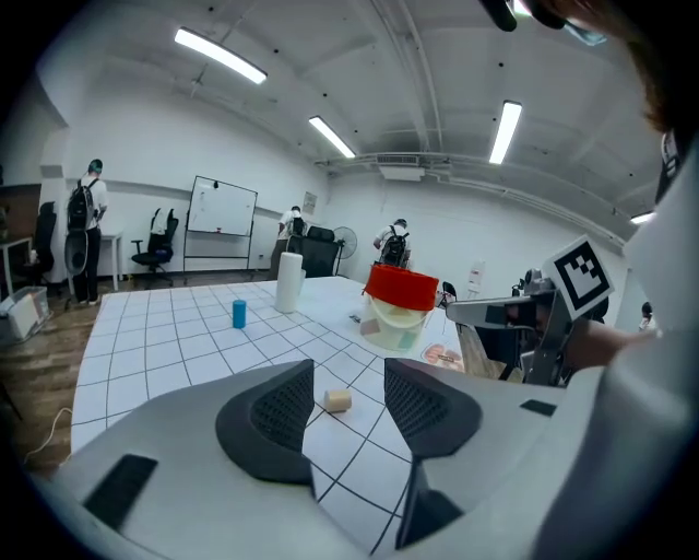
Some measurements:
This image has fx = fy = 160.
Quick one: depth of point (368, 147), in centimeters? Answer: about 322 cm
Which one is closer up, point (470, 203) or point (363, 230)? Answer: point (470, 203)
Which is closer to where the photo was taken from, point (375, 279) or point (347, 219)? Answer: point (375, 279)
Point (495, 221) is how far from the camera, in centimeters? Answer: about 272 cm
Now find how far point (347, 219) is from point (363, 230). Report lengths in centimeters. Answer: about 59 cm
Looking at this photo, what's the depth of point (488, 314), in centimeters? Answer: about 15 cm
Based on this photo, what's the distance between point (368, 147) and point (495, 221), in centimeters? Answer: about 326 cm
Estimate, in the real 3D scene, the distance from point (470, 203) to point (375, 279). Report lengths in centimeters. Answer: about 396 cm
